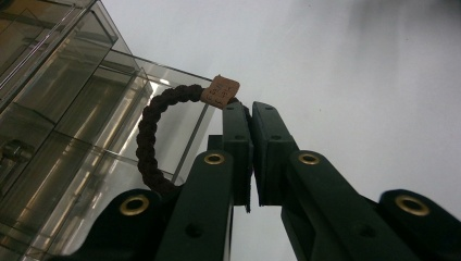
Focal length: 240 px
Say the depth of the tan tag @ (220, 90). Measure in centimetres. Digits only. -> 10.2
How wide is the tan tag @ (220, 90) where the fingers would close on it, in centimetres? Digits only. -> 1.1
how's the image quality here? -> Dim and a bit grainy, but readable.
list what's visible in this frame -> A dark gripper, a brown braided loop with a tan tag, and a clear plastic container on a pale surface.
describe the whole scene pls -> Two dark gripper fingers with brass-colored fittings reach in from the bottom, next to a dark brown braided loop with a small tan tag. A clear, box-like container with compartments fills the left side. The rest of the background is a plain, pale surface.
